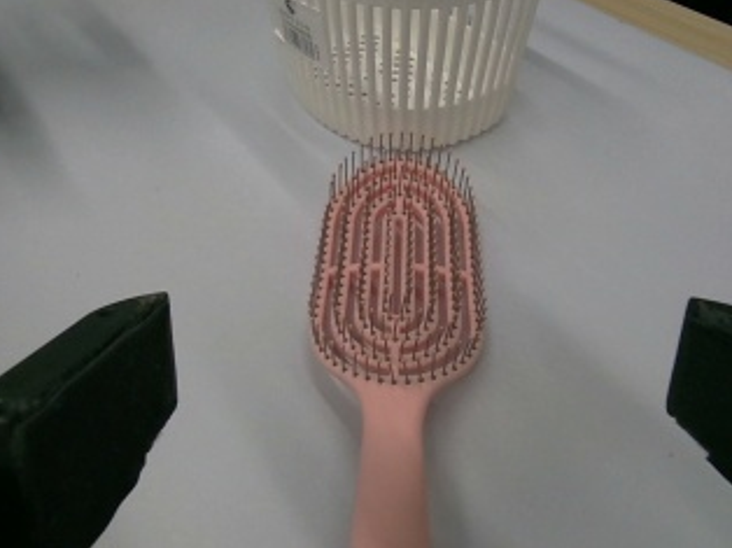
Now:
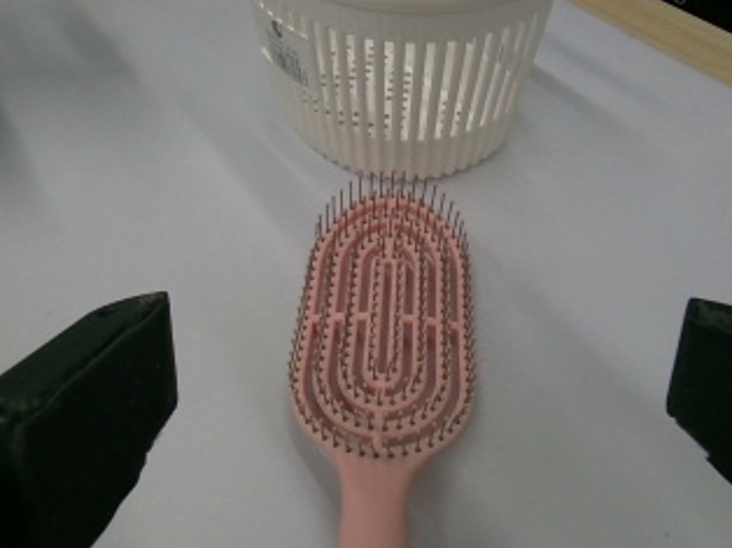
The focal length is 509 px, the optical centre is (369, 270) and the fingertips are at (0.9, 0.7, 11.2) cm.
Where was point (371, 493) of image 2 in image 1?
[391, 416]
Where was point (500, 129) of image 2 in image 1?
[499, 100]
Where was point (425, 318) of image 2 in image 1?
[436, 268]
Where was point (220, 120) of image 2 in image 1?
[233, 102]
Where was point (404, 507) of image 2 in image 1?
[422, 431]
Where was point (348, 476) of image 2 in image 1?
[368, 401]
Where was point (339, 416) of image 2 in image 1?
[357, 351]
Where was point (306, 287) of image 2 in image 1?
[321, 245]
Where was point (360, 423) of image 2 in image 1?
[377, 356]
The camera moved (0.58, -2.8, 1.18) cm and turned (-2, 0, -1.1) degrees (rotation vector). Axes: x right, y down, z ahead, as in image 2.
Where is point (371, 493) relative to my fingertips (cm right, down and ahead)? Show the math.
In image 1: (391, 416)
Lens distortion: small
Without the rotation = (391, 416) rotated by (2, 0, 1.1) degrees = (388, 397)
Disparity in y = 397 - 493 = -96 px
Pixels from centre = 397 - 270 = 127 px
Depth = (focal length * move down - pixels from centre * move ahead) / disparity = (509 * (-2.8) - 127 * 1.18) / (-96) = (-1425.2 - 149.86) / (-96) = -1575.06 / (-96) = 16.4 cm
Right of the camera = (x - centre x) * depth / focal length = (371 - 369) * 16.4 / 509 = 0.1 cm
Down from the camera = (y - centre y) * depth / focal length = (493 - 270) * 16.4 / 509 = 7.2 cm
Offset = (right, down, depth) - fingertips = (0.1, 7.2, 16.4) - (0.9, 0.7, 11.2) = (-0.8, 6.5, 5.2) cm
Would the fingertips close on that exact spot? no
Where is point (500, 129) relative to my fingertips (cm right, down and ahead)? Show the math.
In image 1: (499, 100)
Lens distortion: small
Without the rotation = (499, 100) rotated by (2, 0, 1.1) degrees = (504, 83)
Disparity in y = 83 - 129 = -46 px
Pixels from centre = 83 - 270 = -187 px
Depth = (focal length * move down - pixels from centre * move ahead) / disparity = (509 * (-2.8) - (-187) * 1.18) / (-46) = (-1425.2 - (-220.66)) / (-46) = -1204.54 / (-46) = 26.2 cm
Right of the camera = (x - centre x) * depth / focal length = (500 - 369) * 26.2 / 509 = 6.7 cm
Down from the camera = (y - centre y) * depth / focal length = (129 - 270) * 26.2 / 509 = -7.3 cm
Offset = (right, down, depth) - fingertips = (6.7, -7.3, 26.2) - (0.9, 0.7, 11.2) = (5.8, -8.0, 15.0) cm
Would the fingertips close on that exact spot? no
